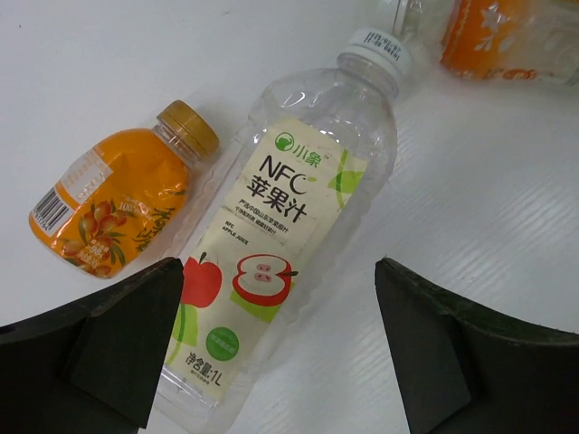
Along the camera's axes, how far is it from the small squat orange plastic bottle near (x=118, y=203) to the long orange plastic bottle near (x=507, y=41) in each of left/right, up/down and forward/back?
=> Right by 0.212 m; up by 0.083 m; back by 0.025 m.
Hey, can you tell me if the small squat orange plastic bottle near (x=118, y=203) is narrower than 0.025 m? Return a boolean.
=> False
